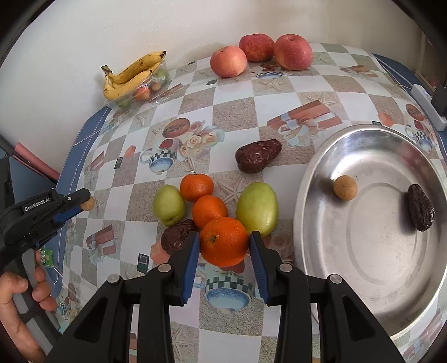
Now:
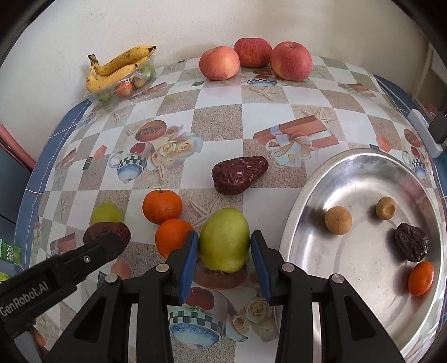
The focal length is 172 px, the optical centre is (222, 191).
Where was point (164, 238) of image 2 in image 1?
[200, 212]
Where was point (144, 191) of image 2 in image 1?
[178, 178]
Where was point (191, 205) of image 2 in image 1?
[220, 185]
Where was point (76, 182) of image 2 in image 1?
[109, 180]
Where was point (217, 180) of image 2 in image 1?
[240, 161]
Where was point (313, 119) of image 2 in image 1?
[317, 104]
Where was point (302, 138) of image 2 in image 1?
[309, 121]
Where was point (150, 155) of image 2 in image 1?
[178, 148]
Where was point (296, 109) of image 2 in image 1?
[301, 96]
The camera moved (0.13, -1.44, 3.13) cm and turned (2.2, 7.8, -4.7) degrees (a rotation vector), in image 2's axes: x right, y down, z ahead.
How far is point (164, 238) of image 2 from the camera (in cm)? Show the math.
Match in image 1: (200, 212)
Lens distortion: too large to triangulate
Estimated depth ≈ 12.4 cm
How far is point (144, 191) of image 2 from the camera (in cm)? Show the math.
Match in image 1: (178, 178)
Lens distortion: too large to triangulate
Estimated depth ≈ 18.4 cm
